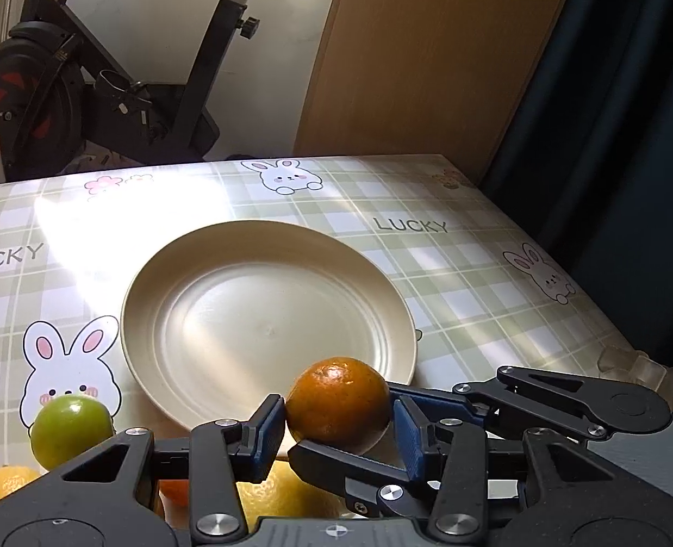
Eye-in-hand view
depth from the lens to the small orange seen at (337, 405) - 137 millimeters
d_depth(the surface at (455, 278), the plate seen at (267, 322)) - 98 millimeters
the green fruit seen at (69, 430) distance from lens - 149 millimeters
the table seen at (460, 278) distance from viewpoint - 378 millimeters
